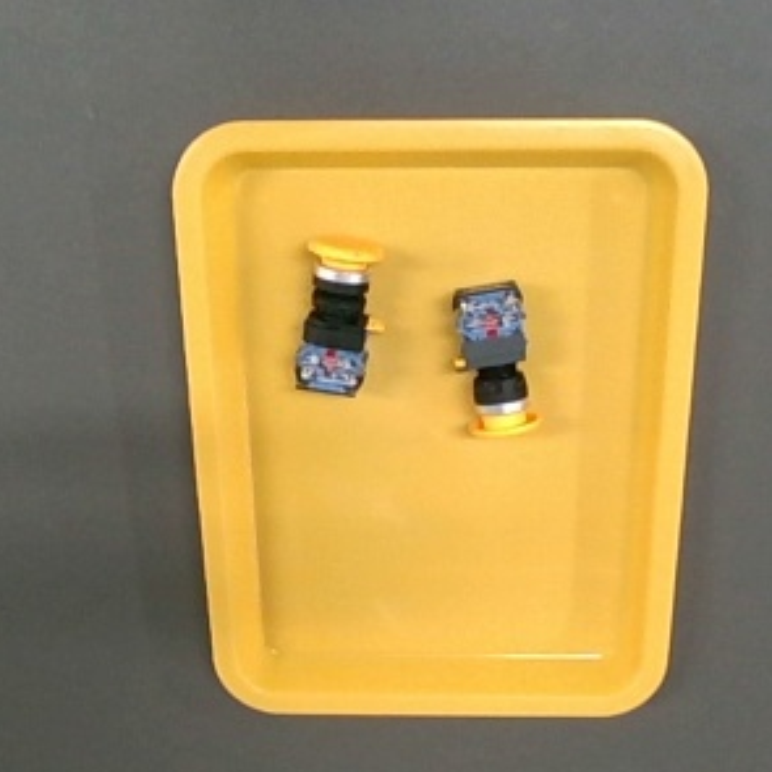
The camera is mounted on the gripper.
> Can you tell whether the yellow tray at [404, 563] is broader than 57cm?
No.
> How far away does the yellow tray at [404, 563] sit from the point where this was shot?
Approx. 0.603m.
